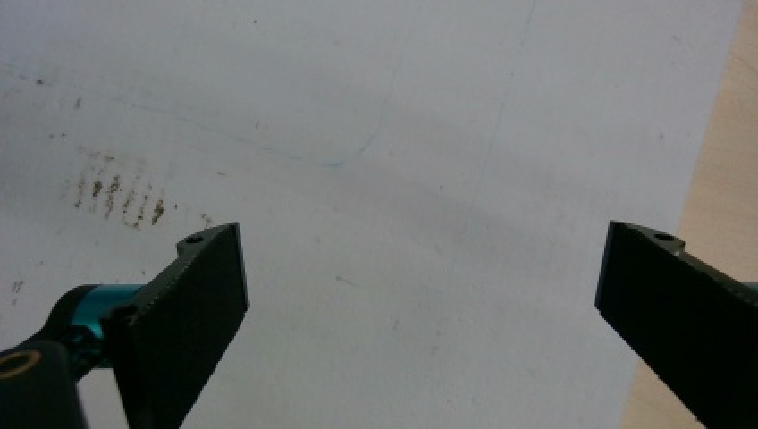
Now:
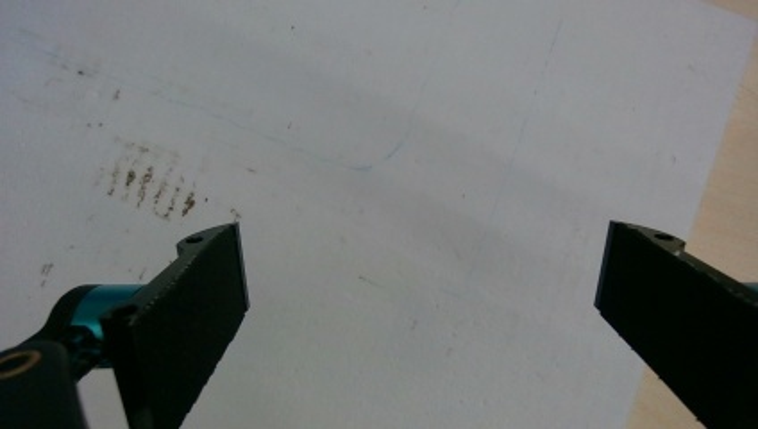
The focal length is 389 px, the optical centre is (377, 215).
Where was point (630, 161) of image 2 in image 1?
[615, 141]
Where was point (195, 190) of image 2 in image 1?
[164, 197]
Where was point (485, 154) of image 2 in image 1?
[462, 142]
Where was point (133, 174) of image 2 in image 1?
[99, 184]
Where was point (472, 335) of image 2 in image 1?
[457, 332]
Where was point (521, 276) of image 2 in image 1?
[505, 268]
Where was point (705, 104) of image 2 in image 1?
[693, 76]
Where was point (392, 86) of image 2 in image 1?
[361, 77]
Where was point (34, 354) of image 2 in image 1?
on the gripper
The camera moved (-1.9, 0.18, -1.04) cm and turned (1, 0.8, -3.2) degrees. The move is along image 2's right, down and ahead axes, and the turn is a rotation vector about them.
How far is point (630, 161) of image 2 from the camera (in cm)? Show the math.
Match in image 1: (615, 141)
Lens distortion: small
Without the rotation = (615, 141) rotated by (-1, -0.8, 3.2) degrees = (610, 162)
Disparity in x = 610 - 630 = -20 px
Pixels from centre = 610 - 377 = 233 px
Depth = (focal length · move right - pixels from centre · move ahead) / disparity = (389 · (-1.9) - 233 · (-1.04)) / (-20) = (-739.1 - (-242.32)) / (-20) = -496.78 / (-20) = 24.8 cm
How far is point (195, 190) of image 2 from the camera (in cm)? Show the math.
Match in image 1: (164, 197)
Lens distortion: small
Without the rotation = (164, 197) rotated by (-1, -0.8, 3.2) degrees = (158, 192)
Disparity in x = 158 - 195 = -37 px
Pixels from centre = 158 - 377 = -219 px
Depth = (focal length · move right - pixels from centre · move ahead) / disparity = (389 · (-1.9) - (-219) · (-1.04)) / (-37) = (-739.1 - 227.76) / (-37) = -966.86 / (-37) = 26.1 cm
